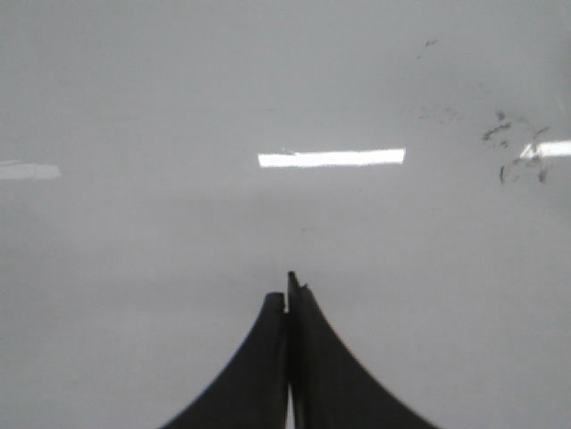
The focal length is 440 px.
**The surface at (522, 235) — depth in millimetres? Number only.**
353

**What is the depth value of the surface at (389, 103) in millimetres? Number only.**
351

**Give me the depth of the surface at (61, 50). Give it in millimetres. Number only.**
356

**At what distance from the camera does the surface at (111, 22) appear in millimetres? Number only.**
354

